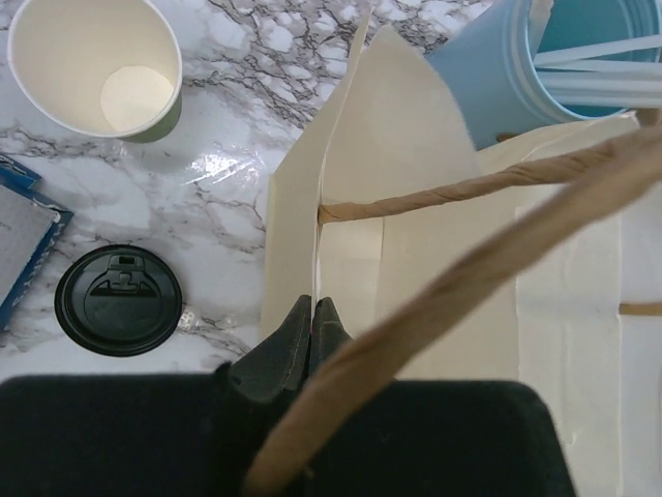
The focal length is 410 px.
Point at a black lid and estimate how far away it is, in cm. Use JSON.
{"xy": [118, 297], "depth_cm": 33.3}
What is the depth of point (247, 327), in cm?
37.4
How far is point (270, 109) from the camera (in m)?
0.357
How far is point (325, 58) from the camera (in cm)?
36.3
